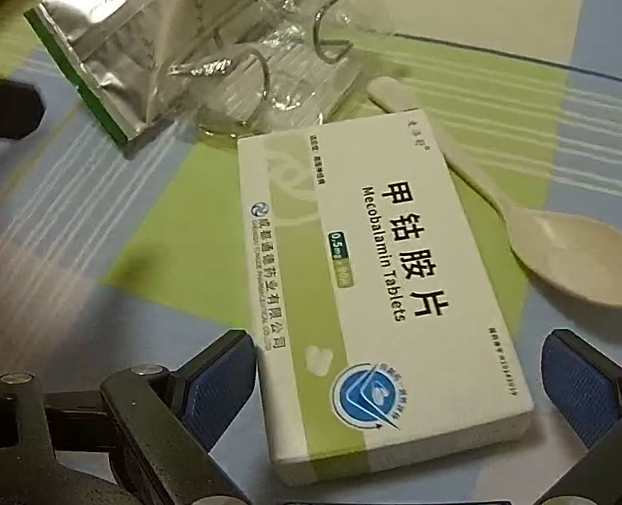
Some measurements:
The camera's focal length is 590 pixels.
In this image, the depth of the spot at pixel (564,150) is roughly 23.0 cm.
Looking at the white-and-green cardboard tablet box @ (383,294) and the spot at pixel (500,59), the camera sits closer to the white-and-green cardboard tablet box @ (383,294).
In this image, the depth of the spot at pixel (210,286) is roughly 21.2 cm.
Measured from the camera, the closer of the spot at pixel (522,317) and the spot at pixel (148,210) is the spot at pixel (522,317).
The camera sees the spot at pixel (421,294) at a depth of 17.2 cm.
The spot at pixel (34,99) sits 16.6 cm from the camera.
A straight line from the spot at pixel (210,286) to the spot at pixel (421,294) would be 7.9 cm long.
